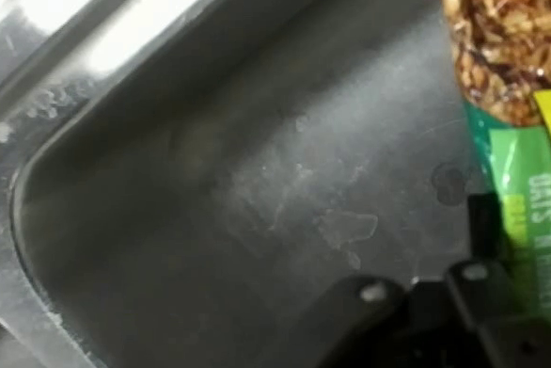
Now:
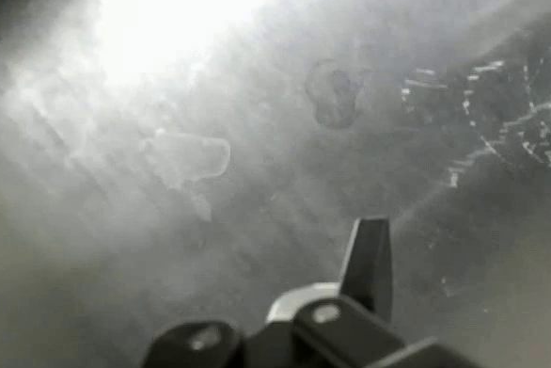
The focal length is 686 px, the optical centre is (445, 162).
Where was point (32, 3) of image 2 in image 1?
[252, 133]
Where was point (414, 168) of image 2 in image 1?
hidden
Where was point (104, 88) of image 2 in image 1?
[293, 184]
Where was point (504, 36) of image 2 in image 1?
out of view
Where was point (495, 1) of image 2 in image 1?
hidden
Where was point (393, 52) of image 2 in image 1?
hidden
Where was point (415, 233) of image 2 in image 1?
hidden
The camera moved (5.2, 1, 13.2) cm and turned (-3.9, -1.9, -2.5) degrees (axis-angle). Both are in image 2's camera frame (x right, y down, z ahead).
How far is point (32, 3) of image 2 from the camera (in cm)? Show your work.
Same point in image 1: (252, 133)
Lens distortion: small
Without the rotation = (252, 133) rotated by (3.9, 1.9, 2.5) degrees = (278, 79)
Shift in x = 278 − 32 = 246 px
Pixels from centre = 278 − 445 = -167 px
Depth = (focal length × move right − pixels from centre × move ahead) / shift = (686 × 5.2 − (-167) × 13.2) / 246 = (3567.2 − (-2204.4)) / 246 = 5771.6 / 246 = 23.5 cm
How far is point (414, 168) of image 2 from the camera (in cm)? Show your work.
Same point in image 1: hidden, so can't triangulate
Depth ≈ 23.4 cm
